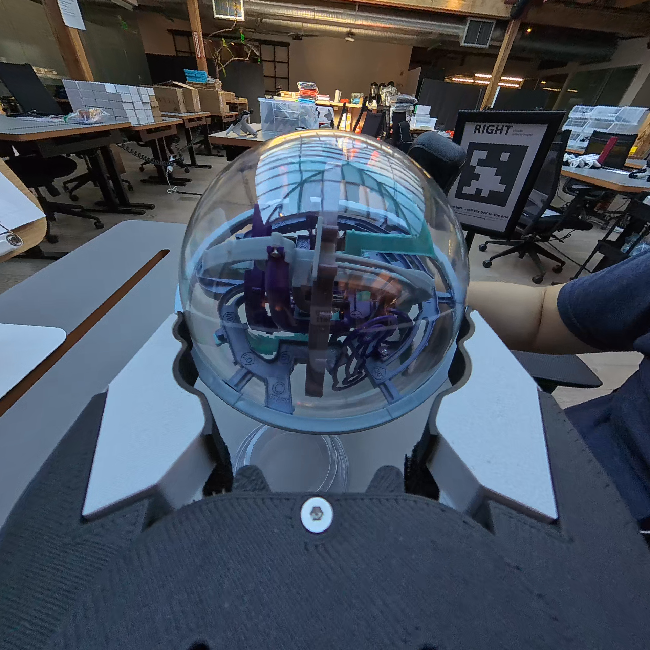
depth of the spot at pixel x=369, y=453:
28.4 cm.
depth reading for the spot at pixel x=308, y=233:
10.6 cm.
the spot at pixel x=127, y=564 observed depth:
4.4 cm.
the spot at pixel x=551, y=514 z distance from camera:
5.3 cm.
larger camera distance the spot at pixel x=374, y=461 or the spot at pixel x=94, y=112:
The spot at pixel x=94, y=112.
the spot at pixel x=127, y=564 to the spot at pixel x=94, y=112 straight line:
313.1 cm.
